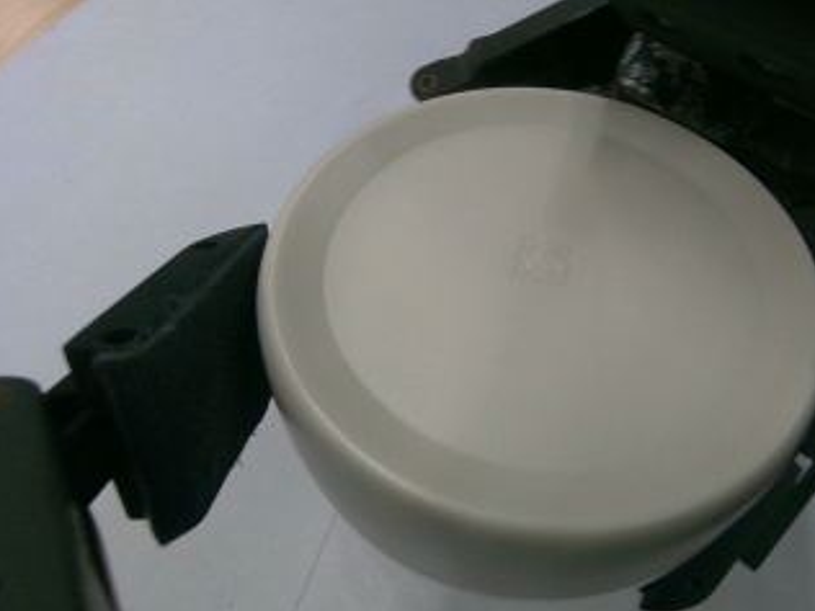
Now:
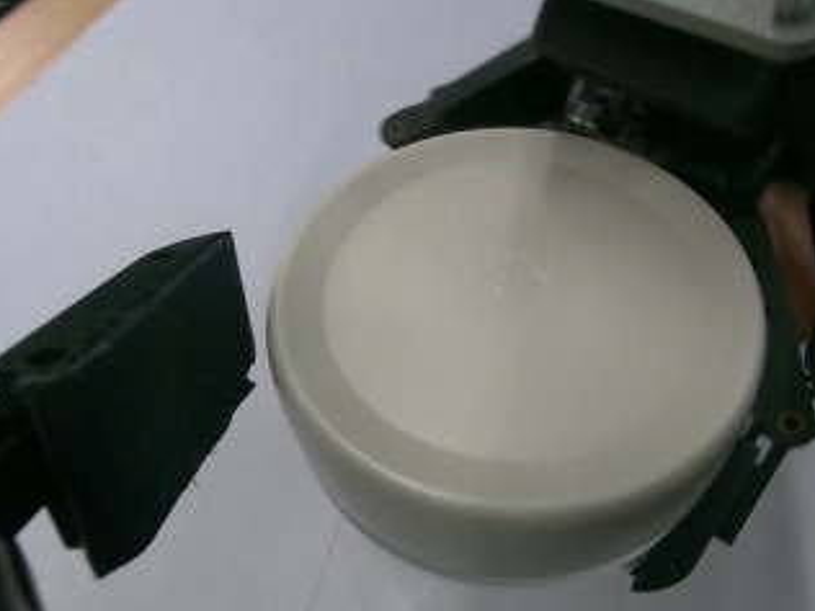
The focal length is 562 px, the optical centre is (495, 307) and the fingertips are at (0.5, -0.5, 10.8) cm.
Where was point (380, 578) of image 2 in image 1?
[371, 571]
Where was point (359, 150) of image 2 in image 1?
[383, 107]
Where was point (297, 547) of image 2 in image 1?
[293, 528]
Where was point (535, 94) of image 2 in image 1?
[581, 57]
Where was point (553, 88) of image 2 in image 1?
[604, 52]
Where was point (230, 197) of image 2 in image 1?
[244, 153]
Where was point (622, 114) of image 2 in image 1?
[681, 80]
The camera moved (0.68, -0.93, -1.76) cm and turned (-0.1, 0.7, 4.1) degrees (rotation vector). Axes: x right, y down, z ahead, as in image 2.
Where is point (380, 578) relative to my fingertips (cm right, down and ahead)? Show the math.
Same point in image 1: (371, 571)
Lens distortion: small
Without the rotation = (371, 571) rotated by (0.1, -0.7, -4.1) degrees = (383, 579)
Shift in x = 383 − 380 = 3 px, too small to triangulate
Estimated depth ≈ 21.6 cm
Right of the camera = (x − centre x) × depth ÷ focal length = (380 − 495) × 21.6 ÷ 562 = -4.4 cm
Down from the camera = (y − centre y) × depth ÷ focal length = (578 − 307) × 21.6 ÷ 562 = 10.4 cm
Offset = (right, down, depth) − fingertips = (-4.4, 10.4, 21.6) − (0.5, -0.5, 10.8) = (-4.9, 10.9, 10.8) cm
Between the fingers? no
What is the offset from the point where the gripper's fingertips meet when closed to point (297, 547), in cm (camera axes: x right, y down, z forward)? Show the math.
Same point in image 1: (293, 528)
Lens distortion: small
Without the rotation = (293, 528) rotated by (0.1, -0.7, -4.1) degrees = (302, 542)
Shift in x = 302 − 297 = 5 px, too small to triangulate
Estimated depth ≈ 22.1 cm
Right of the camera = (x − centre x) × depth ÷ focal length = (297 − 495) × 22.1 ÷ 562 = -7.8 cm
Down from the camera = (y − centre y) × depth ÷ focal length = (547 − 307) × 22.1 ÷ 562 = 9.4 cm
Offset = (right, down, depth) − fingertips = (-7.8, 9.4, 22.1) − (0.5, -0.5, 10.8) = (-8.3, 9.9, 11.3) cm
Between the fingers? no
